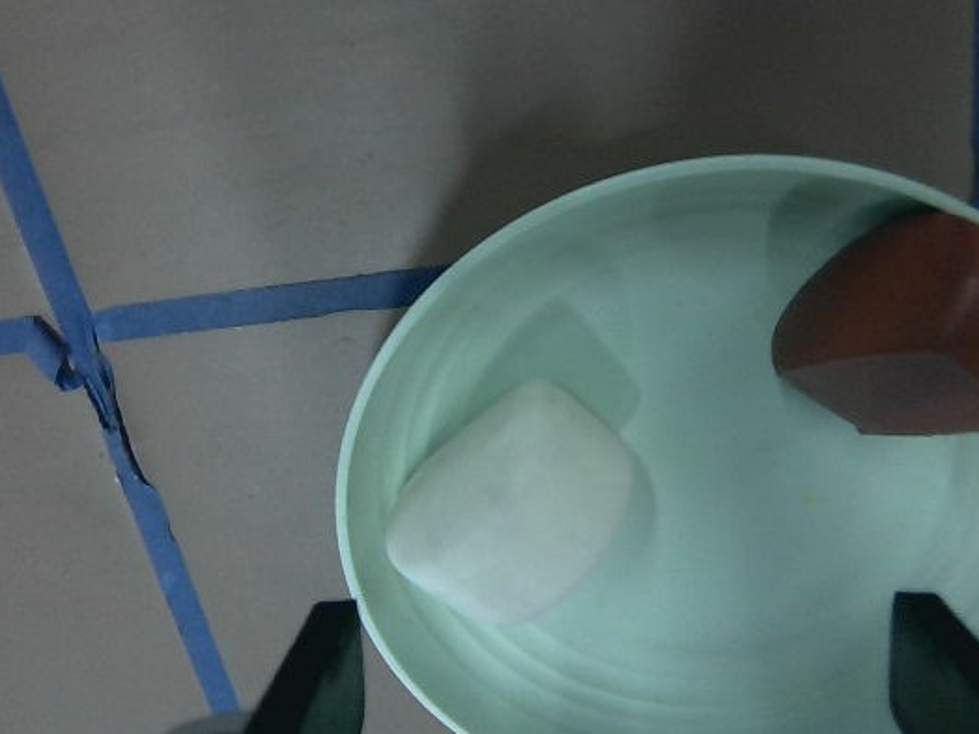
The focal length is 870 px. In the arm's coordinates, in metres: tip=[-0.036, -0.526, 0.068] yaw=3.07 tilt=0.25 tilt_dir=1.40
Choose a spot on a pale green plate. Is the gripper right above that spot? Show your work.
Pale green plate: pixel (727, 632)
Going straight down, the gripper lands at: (609, 465)
Error right in the picture ≈ 0.035 m
Error up in the picture ≈ -0.073 m
Picture right, in the arm's axes = (cos(yaw), sin(yaw)) = (cos(3.07), sin(3.07)) = (-0.997, 0.072)
Picture up, in the arm's axes = (-sin(yaw), cos(yaw)) = (-0.072, -0.997)
Move = error right × picture right + error up × picture up = 0.035 × (-0.997, 0.072) + (-0.073) × (-0.072, -0.997) = (-0.030, 0.075) m
Target = tip + move = (-0.036, -0.526) + (-0.030, 0.075) = (-0.066, -0.451) m
Length of the move = √((-0.030)² + 0.075²) = 0.081 m
Lined up (within 0.02 m)? 0.081 ≥ 0.02, so no
